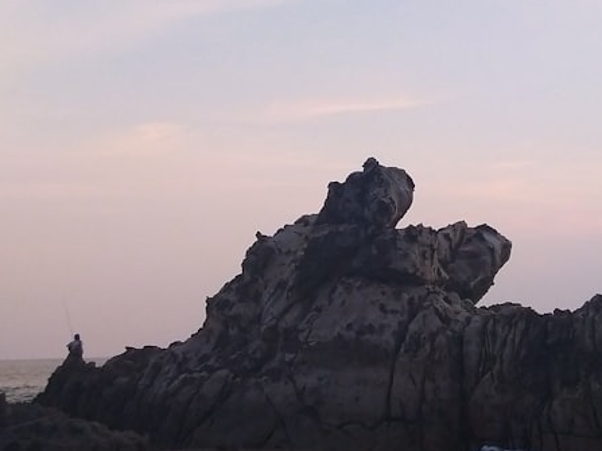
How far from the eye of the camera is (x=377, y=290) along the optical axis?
121 feet

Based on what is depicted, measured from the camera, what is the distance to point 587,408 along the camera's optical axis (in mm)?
29349

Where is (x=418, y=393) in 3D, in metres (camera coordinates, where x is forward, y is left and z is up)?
(32.98, -4.13, -5.87)

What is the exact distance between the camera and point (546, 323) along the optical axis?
32.1 m

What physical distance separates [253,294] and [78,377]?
808cm

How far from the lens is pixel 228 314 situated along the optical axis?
40001 mm

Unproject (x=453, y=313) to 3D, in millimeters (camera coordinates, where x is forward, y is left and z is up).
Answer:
(35314, -5767, -3315)

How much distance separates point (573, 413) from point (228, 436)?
41.7 ft

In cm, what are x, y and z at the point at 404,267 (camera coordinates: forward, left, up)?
(3705, -413, -166)

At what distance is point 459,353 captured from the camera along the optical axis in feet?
110

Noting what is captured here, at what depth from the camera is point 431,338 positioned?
3393 centimetres

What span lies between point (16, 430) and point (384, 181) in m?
16.8

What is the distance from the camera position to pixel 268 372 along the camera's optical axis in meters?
36.3

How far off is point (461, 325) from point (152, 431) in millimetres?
12647

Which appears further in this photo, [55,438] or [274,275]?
[274,275]

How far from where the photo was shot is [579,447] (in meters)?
29.3

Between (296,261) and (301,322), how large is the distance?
3.38 metres

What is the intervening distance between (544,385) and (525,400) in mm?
795

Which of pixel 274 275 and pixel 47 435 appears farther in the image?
pixel 274 275

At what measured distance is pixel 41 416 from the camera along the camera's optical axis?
107ft
